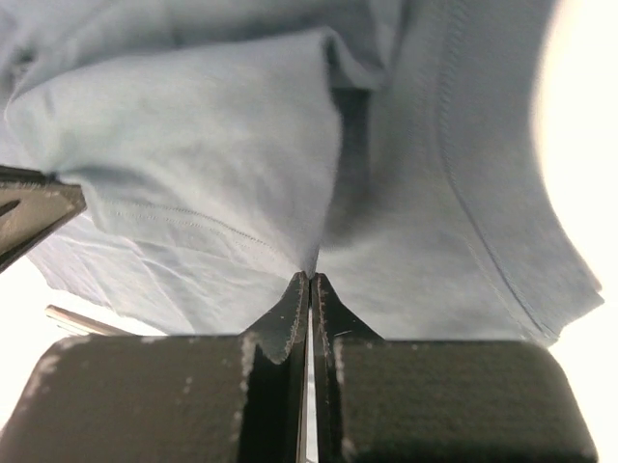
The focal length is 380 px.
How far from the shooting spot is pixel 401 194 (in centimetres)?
16.1

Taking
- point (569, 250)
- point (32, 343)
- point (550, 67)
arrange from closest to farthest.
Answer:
1. point (550, 67)
2. point (569, 250)
3. point (32, 343)

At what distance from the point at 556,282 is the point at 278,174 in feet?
0.437

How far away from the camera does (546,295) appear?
0.164m

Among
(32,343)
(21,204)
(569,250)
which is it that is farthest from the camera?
(32,343)

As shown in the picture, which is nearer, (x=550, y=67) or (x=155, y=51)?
(x=550, y=67)

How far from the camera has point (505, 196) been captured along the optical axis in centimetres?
14.5

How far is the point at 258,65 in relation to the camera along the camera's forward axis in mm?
150

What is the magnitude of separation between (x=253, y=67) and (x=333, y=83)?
0.036 metres

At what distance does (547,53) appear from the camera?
10.7 cm

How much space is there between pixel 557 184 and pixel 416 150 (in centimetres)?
5.2

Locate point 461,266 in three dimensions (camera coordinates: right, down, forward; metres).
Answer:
(0.068, 0.016, 0.175)

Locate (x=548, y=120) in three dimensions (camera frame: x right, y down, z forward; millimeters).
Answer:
(75, -37, 118)

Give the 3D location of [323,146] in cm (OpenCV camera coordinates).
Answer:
(0.3, -3.7, 15.9)

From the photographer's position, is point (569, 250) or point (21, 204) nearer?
point (569, 250)

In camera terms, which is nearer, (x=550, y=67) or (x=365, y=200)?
(x=550, y=67)

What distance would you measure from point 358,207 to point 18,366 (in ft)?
2.780

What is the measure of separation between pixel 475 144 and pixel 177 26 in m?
0.144

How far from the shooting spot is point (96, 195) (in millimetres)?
215

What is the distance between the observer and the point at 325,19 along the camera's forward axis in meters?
0.134

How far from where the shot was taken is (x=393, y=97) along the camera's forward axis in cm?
14.0

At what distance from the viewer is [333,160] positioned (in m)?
0.162

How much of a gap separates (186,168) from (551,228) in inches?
6.99
